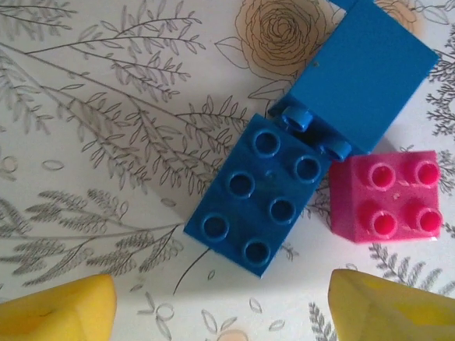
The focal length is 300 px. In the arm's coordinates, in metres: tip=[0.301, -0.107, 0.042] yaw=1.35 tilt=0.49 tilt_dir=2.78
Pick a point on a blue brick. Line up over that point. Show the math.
Blue brick: pixel (256, 195)
Going straight down, the gripper lands at: (216, 263)
Error right in the image ≈ 0.012 m
Error up in the image ≈ 0.028 m
Image right, in the arm's axes = (cos(yaw), sin(yaw)) = (cos(1.35), sin(1.35)) = (0.219, 0.976)
Image up, in the arm's axes = (-sin(yaw), cos(yaw)) = (-0.976, 0.219)
Move = error right × image right + error up × image up = 0.012 × (0.219, 0.976) + 0.028 × (-0.976, 0.219) = (-0.025, 0.018) m
Target = tip + move = (0.301, -0.107) + (-0.025, 0.018) = (0.276, -0.089) m
Length of the move = √((-0.025)² + 0.018²) = 0.031 m
Already lined up (within 0.02 m)? 0.031 ≥ 0.02, so no
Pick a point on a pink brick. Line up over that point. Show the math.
Pink brick: pixel (385, 198)
Going straight down, the gripper lands at: (216, 263)
Error right in the image ≈ 0.058 m
Error up in the image ≈ 0.025 m
Image right, in the arm's axes = (cos(yaw), sin(yaw)) = (cos(1.35), sin(1.35)) = (0.219, 0.976)
Image up, in the arm's axes = (-sin(yaw), cos(yaw)) = (-0.976, 0.219)
Move = error right × image right + error up × image up = 0.058 × (0.219, 0.976) + 0.025 × (-0.976, 0.219) = (-0.012, 0.062) m
Target = tip + move = (0.301, -0.107) + (-0.012, 0.062) = (0.289, -0.045) m
Length of the move = √((-0.012)² + 0.062²) = 0.063 m
Already lined up (within 0.02 m)? 0.063 ≥ 0.02, so no
